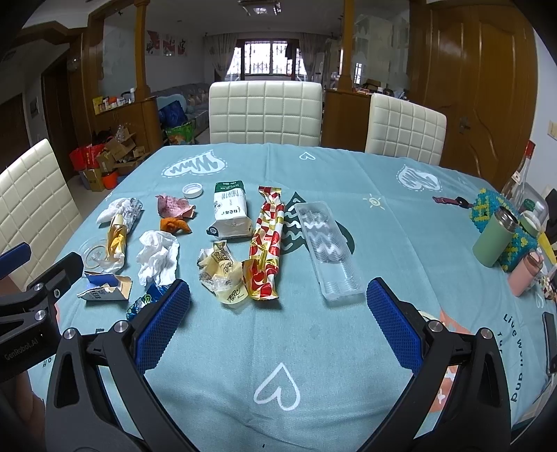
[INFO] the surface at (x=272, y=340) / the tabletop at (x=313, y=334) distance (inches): 1.7
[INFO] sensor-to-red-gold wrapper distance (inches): 11.0
